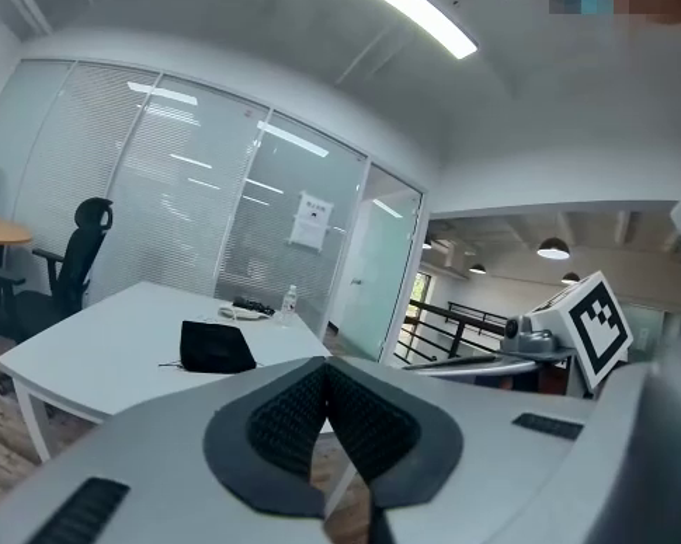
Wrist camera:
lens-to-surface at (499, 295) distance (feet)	11.6
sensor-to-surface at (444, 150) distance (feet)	8.6
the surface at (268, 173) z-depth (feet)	5.4
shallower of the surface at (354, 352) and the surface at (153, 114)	surface at (153, 114)
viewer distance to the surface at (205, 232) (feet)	4.9
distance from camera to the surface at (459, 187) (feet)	7.6
